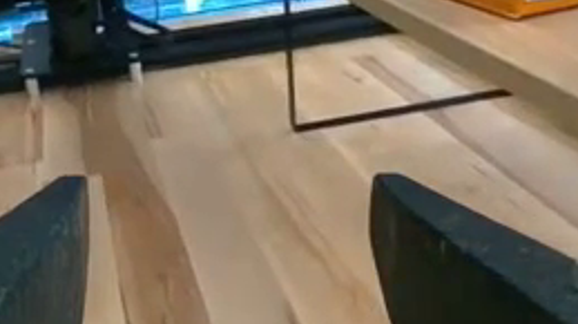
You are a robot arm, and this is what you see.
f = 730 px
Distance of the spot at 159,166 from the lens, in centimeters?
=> Looks like 55.6 centimeters.
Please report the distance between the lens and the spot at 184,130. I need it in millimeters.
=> Roughly 616 millimeters from the viewpoint.
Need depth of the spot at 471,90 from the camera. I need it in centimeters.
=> The spot at 471,90 sits about 66.5 centimeters away.
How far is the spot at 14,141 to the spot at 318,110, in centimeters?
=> Just about 26.6 centimeters.
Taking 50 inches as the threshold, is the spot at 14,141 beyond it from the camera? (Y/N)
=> N
